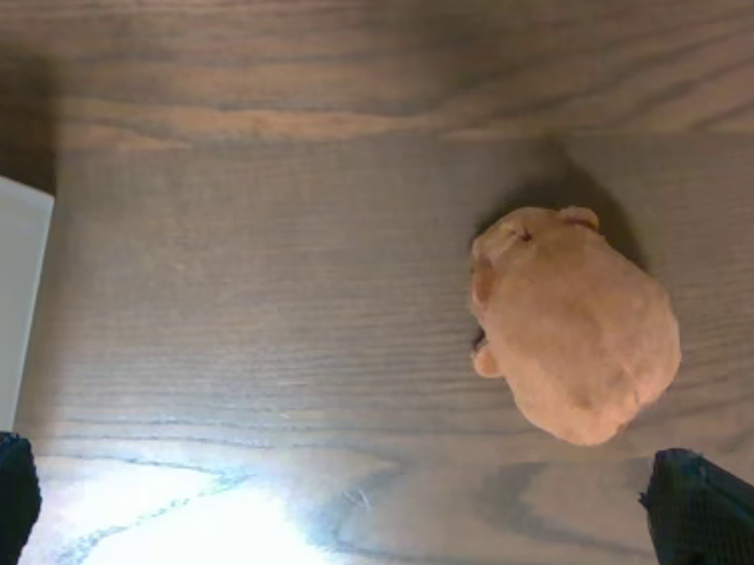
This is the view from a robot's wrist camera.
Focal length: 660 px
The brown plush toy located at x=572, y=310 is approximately 10.5 centimeters in width.
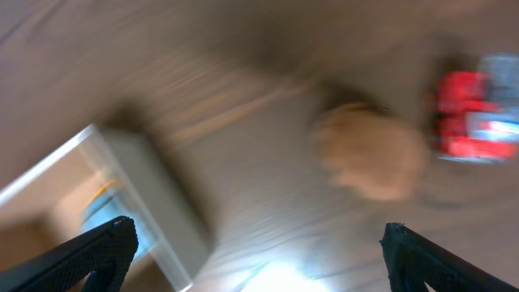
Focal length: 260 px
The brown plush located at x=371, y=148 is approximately 8.1 centimeters in width.
